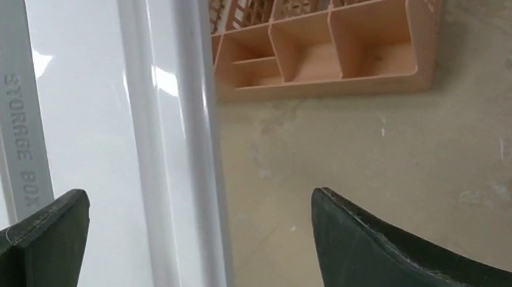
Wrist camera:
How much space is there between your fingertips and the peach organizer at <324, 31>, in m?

0.414 meters

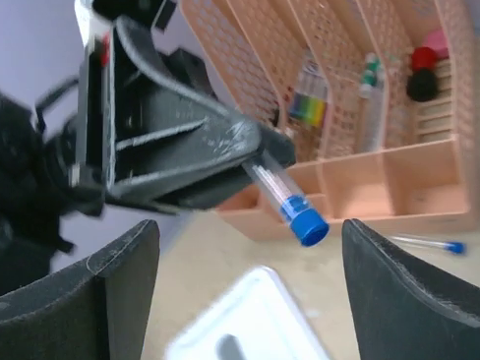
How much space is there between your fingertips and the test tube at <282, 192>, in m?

0.027 meters

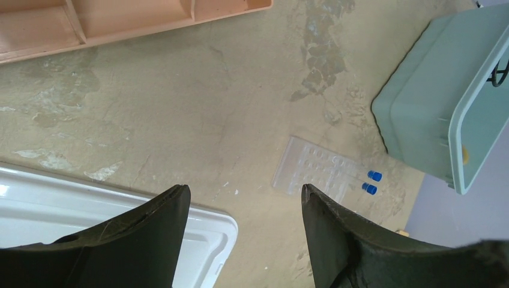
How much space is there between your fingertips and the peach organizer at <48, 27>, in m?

0.179 meters

